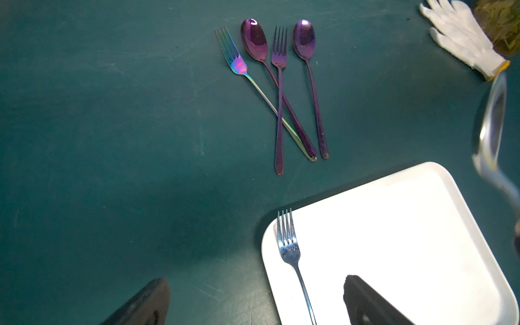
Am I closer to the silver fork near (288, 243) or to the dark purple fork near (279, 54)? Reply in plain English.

That would be the silver fork.

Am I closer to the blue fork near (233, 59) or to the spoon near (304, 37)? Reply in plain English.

That would be the blue fork.

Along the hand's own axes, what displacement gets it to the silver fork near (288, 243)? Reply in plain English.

Move 1.3 inches to the right, 3.0 inches down and 3.3 inches forward.

